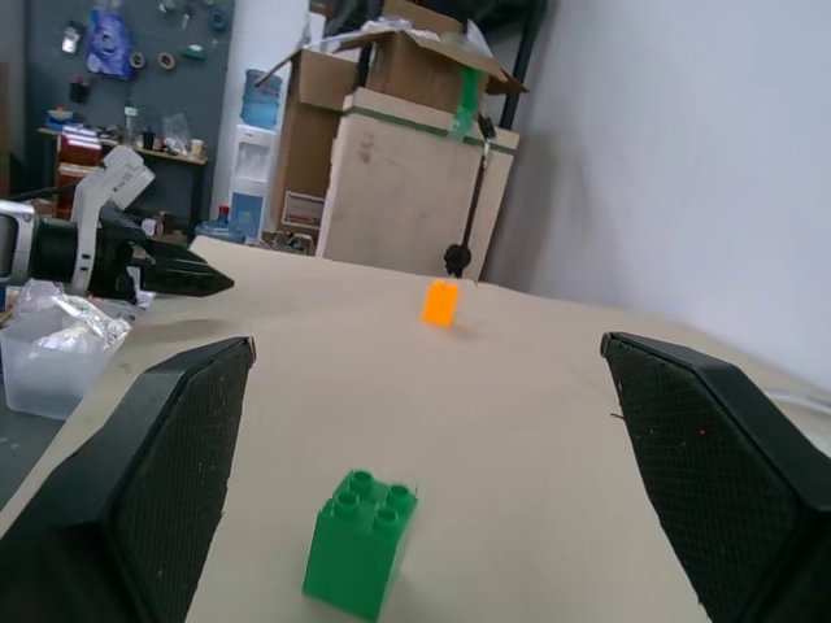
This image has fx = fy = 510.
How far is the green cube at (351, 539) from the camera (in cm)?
18.3
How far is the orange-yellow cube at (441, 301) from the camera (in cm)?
54.1
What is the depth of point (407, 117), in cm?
122.9
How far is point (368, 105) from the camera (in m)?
1.201
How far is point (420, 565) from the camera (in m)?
0.224
